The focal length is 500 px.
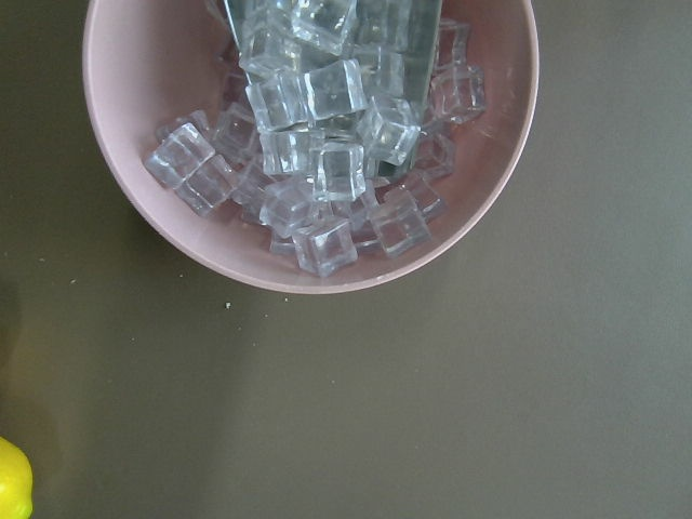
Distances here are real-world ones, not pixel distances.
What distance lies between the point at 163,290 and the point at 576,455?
0.29 meters

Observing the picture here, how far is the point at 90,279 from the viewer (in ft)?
1.04

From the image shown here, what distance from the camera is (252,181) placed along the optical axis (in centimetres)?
25.8

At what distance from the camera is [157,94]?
0.26 meters

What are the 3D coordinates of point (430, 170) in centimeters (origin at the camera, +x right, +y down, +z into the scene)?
(4.6, -4.8, 27.5)

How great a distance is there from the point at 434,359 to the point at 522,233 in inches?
3.93

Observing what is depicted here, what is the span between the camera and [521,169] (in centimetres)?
31.8

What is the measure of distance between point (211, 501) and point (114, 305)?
144mm

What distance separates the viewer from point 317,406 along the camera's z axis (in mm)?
327

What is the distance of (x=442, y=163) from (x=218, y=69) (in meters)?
0.14

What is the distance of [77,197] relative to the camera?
315 mm

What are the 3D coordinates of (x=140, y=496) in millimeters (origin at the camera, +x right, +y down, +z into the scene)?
(-137, 157, 329)

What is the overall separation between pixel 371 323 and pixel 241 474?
0.13 metres

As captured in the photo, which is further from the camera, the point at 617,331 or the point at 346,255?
the point at 617,331

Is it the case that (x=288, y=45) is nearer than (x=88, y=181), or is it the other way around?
(x=288, y=45)

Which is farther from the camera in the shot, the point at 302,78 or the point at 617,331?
the point at 617,331

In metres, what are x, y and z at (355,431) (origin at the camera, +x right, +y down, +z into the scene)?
(0.005, 0.114, 0.328)

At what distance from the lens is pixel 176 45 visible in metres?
0.27

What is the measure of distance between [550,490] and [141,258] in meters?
0.31

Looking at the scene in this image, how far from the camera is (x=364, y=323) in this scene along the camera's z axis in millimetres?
324

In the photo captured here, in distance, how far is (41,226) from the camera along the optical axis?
0.32m
